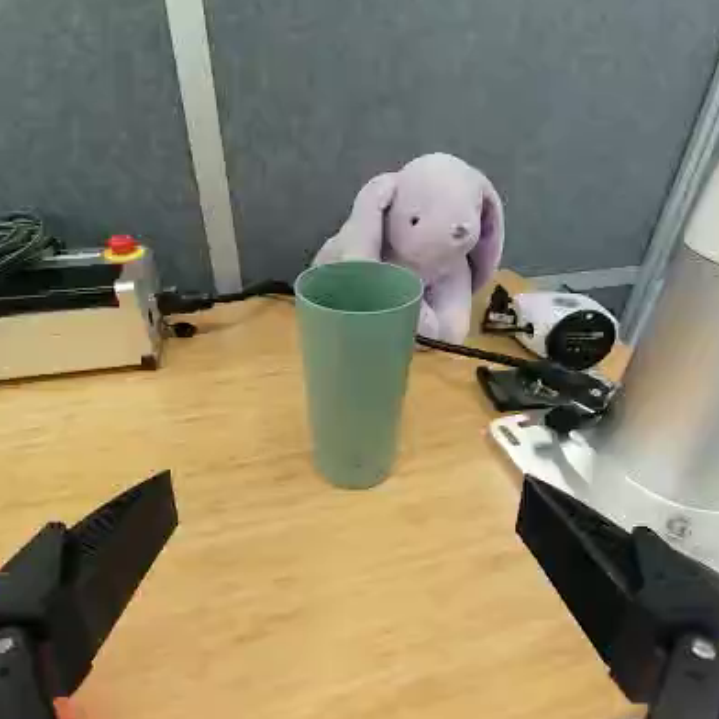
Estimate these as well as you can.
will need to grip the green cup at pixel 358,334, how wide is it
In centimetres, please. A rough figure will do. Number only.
7
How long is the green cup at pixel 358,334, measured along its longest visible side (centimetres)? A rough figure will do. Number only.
18
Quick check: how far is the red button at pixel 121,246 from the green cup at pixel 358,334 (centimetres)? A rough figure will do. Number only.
38
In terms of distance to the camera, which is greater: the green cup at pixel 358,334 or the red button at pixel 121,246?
red button
